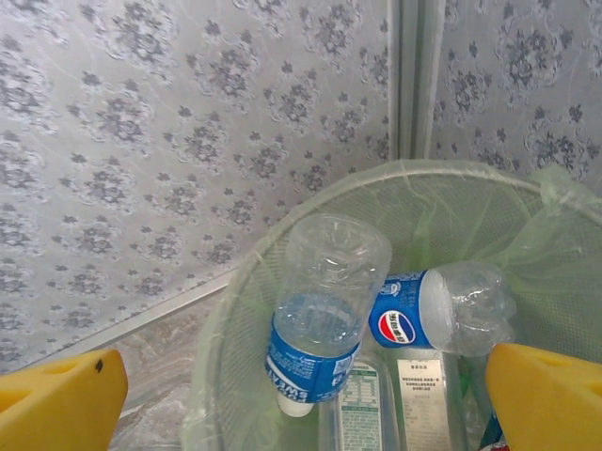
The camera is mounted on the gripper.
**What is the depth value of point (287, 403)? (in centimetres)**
26.1 cm.

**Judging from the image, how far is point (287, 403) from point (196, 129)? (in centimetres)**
28.7 cm.

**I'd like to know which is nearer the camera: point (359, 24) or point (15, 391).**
Point (15, 391).

